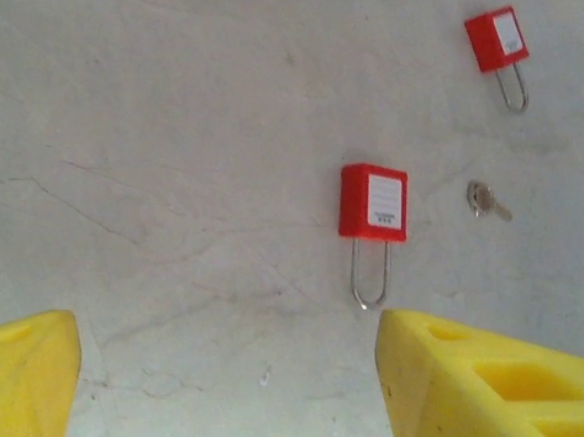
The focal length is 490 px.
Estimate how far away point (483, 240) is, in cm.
36.3
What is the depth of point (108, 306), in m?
0.234
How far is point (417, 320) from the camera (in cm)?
8.3
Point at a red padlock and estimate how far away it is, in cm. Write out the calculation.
Location: (495, 33)
Opposite edges: (480, 70), (529, 54)
Size in the image = √((529 − 480)² + (70 − 54)²) = 52 px
Actual size ≈ 4.2 cm
Depth = focal length × actual size ÷ size in the image = 490 × 4.2 ÷ 52 = 39.6 cm
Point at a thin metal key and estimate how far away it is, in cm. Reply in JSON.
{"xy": [482, 200], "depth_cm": 36.7}
